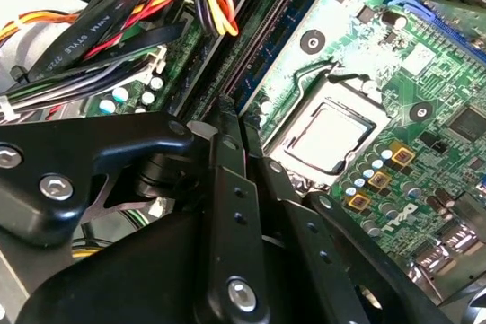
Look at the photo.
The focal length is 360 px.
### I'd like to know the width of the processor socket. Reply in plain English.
2.1 inches

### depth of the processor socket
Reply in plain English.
Estimated at 7.3 inches.

